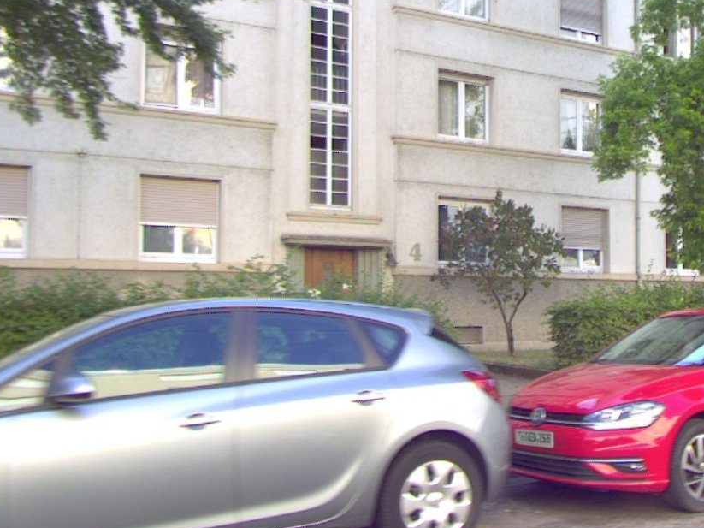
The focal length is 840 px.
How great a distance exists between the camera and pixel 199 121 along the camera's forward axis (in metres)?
18.1

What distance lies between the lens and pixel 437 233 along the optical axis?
20.9m

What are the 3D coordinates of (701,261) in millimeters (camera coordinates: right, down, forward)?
(6730, -50, 15565)

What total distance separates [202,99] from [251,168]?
187cm

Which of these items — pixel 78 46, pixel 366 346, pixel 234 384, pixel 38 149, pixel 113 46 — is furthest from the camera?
pixel 38 149

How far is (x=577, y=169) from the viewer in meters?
21.9

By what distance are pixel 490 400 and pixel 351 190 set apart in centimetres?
1468

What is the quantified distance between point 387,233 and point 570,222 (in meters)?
5.50

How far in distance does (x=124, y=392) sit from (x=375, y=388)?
4.27ft

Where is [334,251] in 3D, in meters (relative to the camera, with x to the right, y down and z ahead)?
(-0.39, -0.30, 19.81)

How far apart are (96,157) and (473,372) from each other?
13.6 m

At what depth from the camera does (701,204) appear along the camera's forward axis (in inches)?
591

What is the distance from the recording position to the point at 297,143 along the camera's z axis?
19.2 m

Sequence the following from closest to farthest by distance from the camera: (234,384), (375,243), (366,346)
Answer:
(234,384), (366,346), (375,243)

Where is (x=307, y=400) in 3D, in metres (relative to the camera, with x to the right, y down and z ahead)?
(-0.23, 0.70, 4.57)

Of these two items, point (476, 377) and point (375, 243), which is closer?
point (476, 377)

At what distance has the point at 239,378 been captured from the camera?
179 inches

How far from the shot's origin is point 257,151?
60.8 feet

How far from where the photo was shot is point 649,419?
5538 mm

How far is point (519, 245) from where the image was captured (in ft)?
56.3

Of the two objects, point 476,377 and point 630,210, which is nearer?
point 476,377

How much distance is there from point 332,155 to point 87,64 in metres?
13.0

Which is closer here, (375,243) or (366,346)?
(366,346)
